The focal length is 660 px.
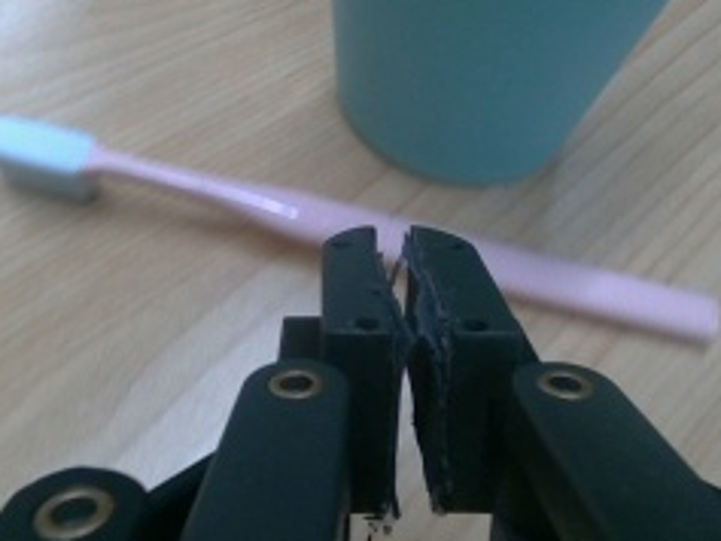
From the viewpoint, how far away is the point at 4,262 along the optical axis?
0.159 m

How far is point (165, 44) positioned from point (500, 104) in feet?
0.348

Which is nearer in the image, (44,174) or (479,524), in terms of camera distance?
(479,524)

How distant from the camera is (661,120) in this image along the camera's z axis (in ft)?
0.661

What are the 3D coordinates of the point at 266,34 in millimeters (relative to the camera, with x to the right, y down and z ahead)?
(-29, -72, 203)

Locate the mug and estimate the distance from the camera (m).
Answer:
[497, 47], 0.134 m

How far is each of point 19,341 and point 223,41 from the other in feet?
0.350

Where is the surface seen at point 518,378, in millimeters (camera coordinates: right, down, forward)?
(18, 12, 76)

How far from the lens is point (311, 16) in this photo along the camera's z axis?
0.209 m

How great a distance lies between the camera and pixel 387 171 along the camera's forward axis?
182mm

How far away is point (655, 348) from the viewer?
164 millimetres

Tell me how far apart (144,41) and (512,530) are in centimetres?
17.6

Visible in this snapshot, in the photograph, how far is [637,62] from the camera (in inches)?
8.37

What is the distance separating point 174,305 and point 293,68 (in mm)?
83

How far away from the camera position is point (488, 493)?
0.273 ft

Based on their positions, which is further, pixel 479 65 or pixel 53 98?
pixel 53 98

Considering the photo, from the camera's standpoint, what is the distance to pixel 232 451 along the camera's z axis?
0.064m

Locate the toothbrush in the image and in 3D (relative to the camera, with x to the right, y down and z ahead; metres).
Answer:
(314, 217), at (-0.011, -0.013, 0.165)

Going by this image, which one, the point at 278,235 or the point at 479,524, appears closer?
the point at 479,524
